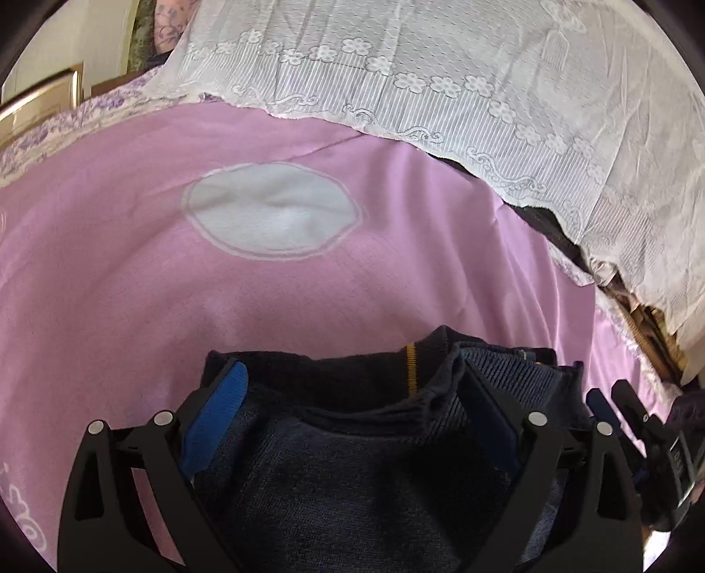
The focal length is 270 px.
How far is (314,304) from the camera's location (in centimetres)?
16.4

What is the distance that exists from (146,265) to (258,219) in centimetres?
8.7

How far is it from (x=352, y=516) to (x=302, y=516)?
22mm

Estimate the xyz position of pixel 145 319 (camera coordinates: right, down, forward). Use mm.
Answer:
(-110, 16, 115)

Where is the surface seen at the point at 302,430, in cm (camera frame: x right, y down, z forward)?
(-2.1, 6.3, 10.8)

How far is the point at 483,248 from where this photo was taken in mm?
262

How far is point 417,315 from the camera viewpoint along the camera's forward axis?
0.18 m

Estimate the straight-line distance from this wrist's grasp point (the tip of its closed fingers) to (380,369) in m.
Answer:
0.02

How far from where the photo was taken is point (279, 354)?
5.06 inches

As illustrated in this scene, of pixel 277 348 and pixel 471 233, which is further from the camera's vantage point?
pixel 471 233

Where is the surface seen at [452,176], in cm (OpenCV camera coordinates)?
(15.4, -16.9, 36.1)

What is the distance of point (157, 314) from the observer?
11.9 cm

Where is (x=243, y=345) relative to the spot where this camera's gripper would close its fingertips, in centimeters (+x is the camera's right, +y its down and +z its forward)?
(-5.6, -0.5, 0.1)

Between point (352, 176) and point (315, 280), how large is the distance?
0.17m

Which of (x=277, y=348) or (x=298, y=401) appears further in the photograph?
(x=277, y=348)

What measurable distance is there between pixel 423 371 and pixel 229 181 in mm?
222

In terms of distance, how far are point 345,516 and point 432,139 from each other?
0.49m

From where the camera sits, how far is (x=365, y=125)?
0.38m

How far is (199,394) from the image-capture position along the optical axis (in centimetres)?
7.7

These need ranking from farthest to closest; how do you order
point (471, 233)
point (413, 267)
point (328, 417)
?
1. point (471, 233)
2. point (413, 267)
3. point (328, 417)

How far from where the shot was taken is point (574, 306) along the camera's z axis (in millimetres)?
300

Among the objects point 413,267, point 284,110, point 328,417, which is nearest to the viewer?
point 328,417

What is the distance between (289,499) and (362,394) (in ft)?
0.21

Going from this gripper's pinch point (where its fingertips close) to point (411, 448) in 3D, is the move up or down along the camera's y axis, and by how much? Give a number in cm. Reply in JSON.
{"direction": "down", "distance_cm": 4.1}

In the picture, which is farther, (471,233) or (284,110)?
(284,110)

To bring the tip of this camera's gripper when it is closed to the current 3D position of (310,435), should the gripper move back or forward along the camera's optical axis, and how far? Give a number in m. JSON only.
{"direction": "back", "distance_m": 0.023}

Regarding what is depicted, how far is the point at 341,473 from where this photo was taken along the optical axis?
100 millimetres
